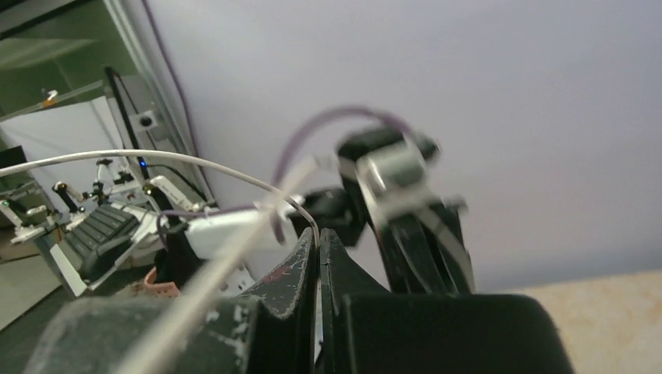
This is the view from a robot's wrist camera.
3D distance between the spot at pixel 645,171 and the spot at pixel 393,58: 0.539 m
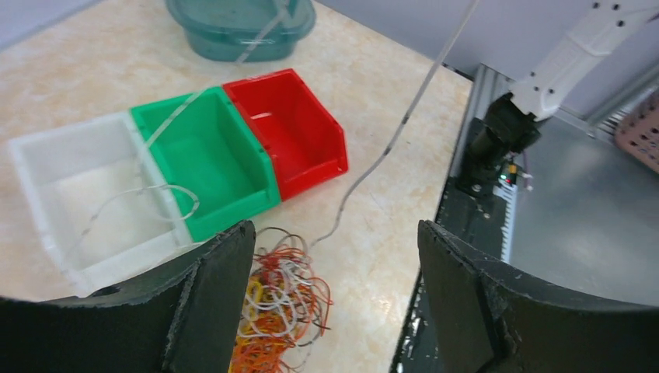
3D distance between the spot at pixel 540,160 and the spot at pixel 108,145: 0.756 m
